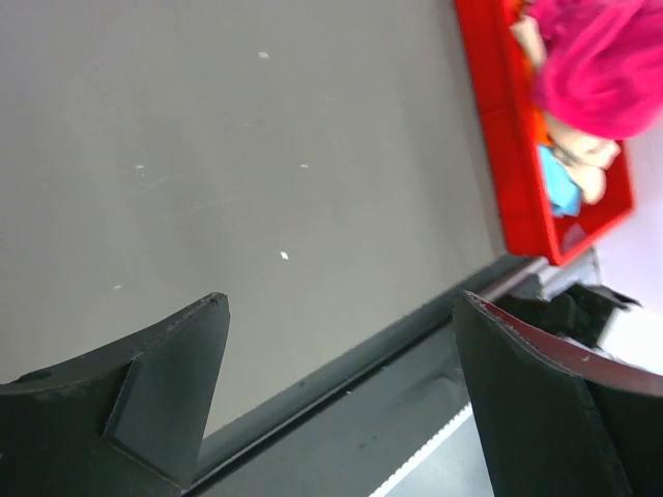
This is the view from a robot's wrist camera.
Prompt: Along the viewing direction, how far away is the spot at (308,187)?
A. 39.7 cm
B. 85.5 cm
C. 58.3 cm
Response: A.

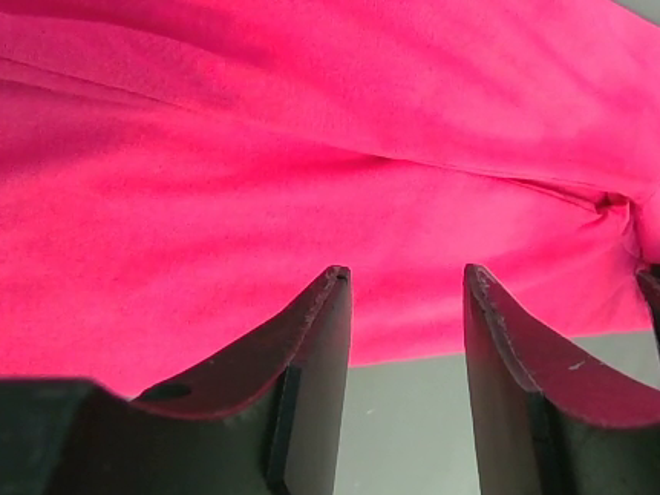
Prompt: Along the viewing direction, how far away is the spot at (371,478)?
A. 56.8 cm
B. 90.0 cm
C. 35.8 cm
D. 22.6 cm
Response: C.

